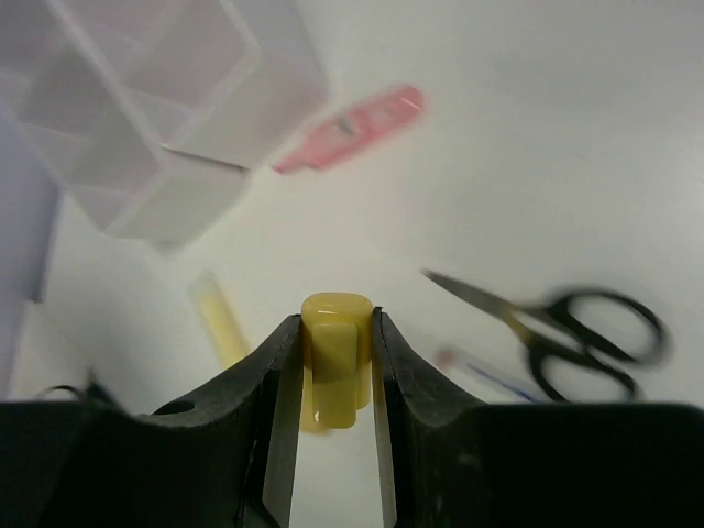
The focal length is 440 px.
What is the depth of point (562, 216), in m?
0.209
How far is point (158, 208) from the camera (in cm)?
31.2
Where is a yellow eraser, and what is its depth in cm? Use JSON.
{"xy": [334, 381], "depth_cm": 14.1}
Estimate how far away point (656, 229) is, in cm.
18.8
